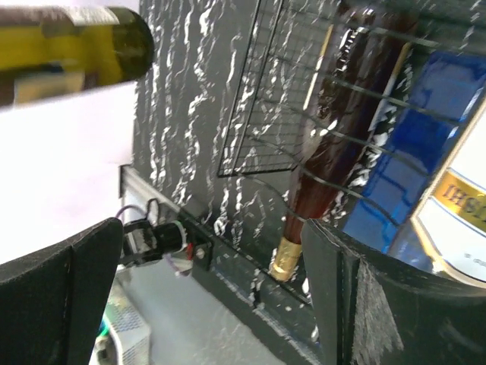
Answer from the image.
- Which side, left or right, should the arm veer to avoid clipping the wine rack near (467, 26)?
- Left
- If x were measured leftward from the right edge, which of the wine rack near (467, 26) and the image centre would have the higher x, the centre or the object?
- The centre
